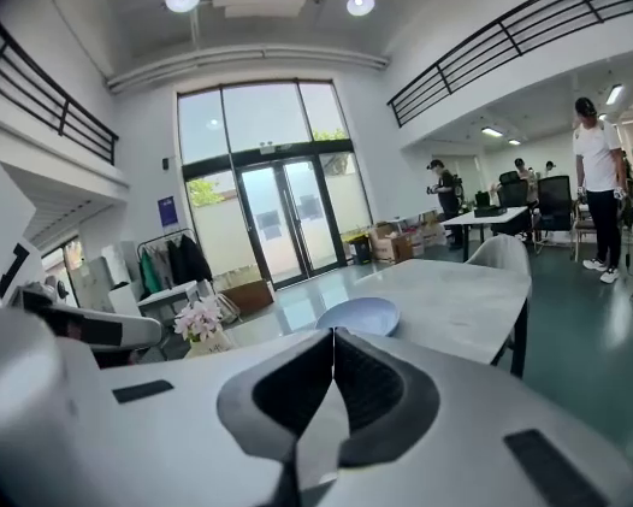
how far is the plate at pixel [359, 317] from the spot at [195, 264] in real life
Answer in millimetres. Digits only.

2604

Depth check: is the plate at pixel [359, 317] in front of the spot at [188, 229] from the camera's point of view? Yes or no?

yes

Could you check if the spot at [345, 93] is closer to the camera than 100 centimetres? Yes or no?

no

